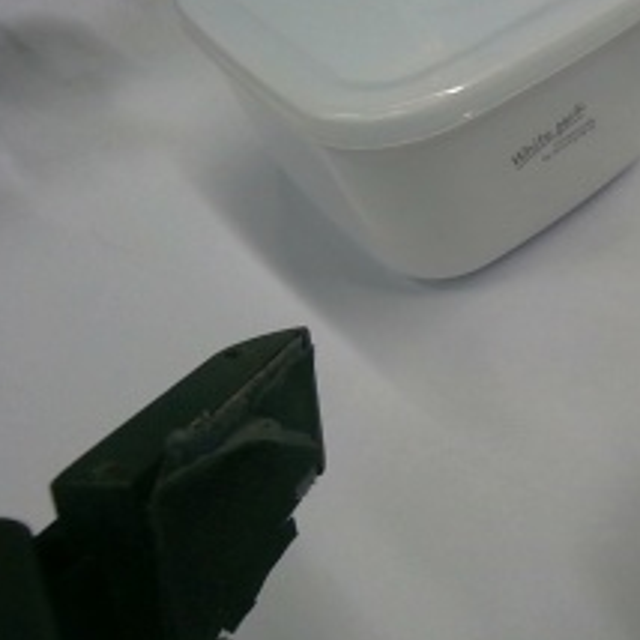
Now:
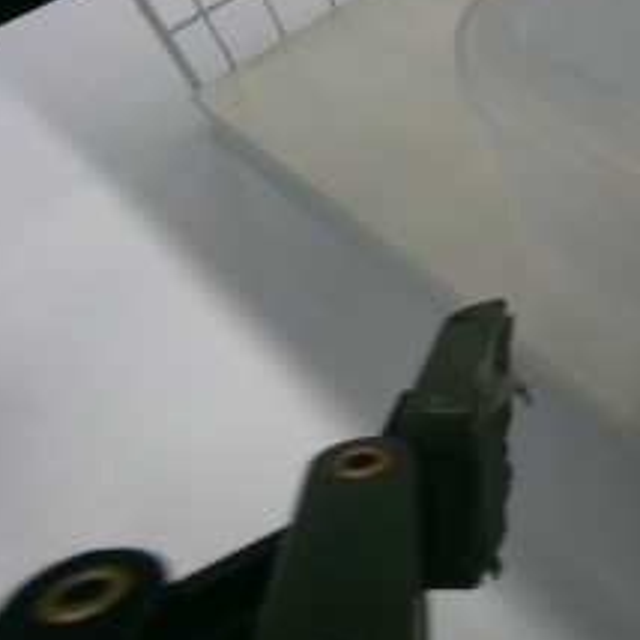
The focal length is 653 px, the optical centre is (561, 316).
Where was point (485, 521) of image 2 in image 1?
on the gripper
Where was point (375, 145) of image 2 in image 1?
out of view
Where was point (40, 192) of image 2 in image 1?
out of view
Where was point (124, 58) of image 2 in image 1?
out of view
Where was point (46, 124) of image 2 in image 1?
out of view
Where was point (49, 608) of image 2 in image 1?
on the gripper
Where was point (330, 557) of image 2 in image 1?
on the gripper
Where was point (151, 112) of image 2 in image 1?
out of view
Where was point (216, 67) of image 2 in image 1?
out of view
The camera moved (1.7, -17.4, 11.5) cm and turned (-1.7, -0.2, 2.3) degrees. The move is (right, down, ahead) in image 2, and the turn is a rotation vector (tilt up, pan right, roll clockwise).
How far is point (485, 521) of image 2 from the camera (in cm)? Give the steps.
In image 1: it moves with the camera, so can't triangulate
Estimated depth ≈ 7.8 cm
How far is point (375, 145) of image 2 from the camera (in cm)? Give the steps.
In image 1: out of view, so can't triangulate
Estimated depth ≈ 21.2 cm
